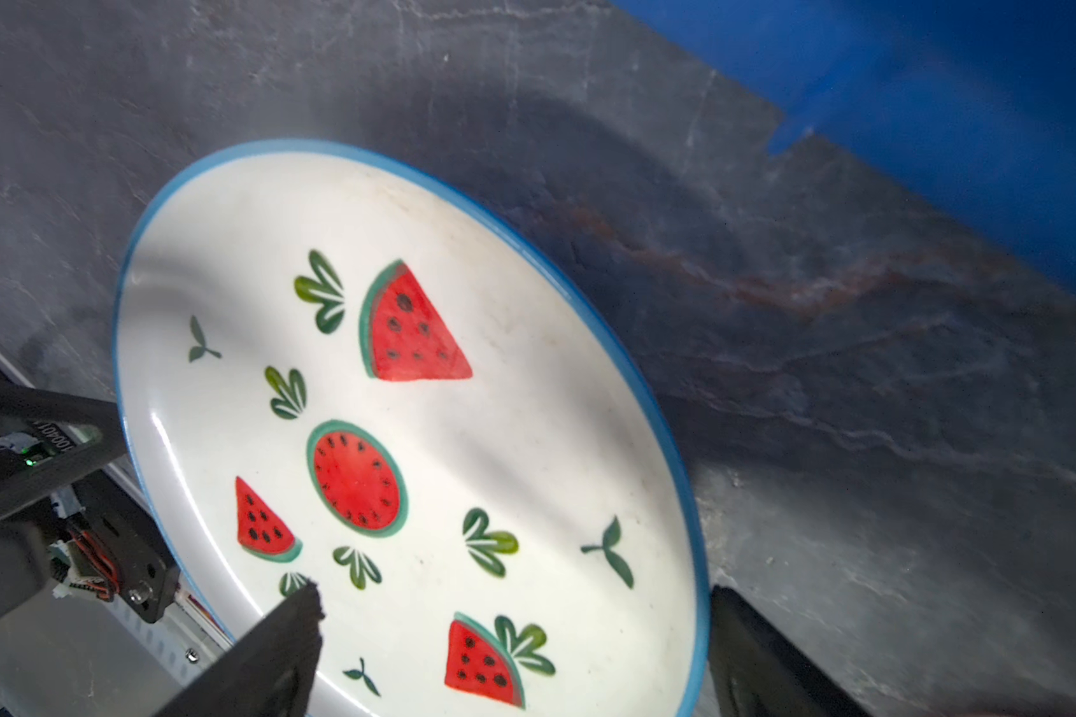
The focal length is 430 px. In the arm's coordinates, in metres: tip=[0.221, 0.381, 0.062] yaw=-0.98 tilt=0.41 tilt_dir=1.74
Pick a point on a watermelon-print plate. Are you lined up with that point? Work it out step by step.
Watermelon-print plate: at (396, 425)
Where the gripper would land: (540, 540)
Offset right in the image ~ -0.046 m
Offset up in the image ~ 0.023 m
Image right, in the arm's axes = (cos(yaw), sin(yaw)) = (cos(-0.98), sin(-0.98)) = (0.557, -0.830)
Image up, in the arm's axes = (-sin(yaw), cos(yaw)) = (0.830, 0.557)
Move = offset right * image right + offset up * image up = -0.046 * (0.557, -0.830) + 0.023 * (0.830, 0.557) = (-0.007, 0.051) m
Goal = tip + move = (0.221, 0.381) + (-0.007, 0.051) = (0.214, 0.432) m
Length of the move = sqrt((-0.007)**2 + 0.051**2) = 0.051 m
Lined up (within 0.02 m)? 0.051 >= 0.02, so no
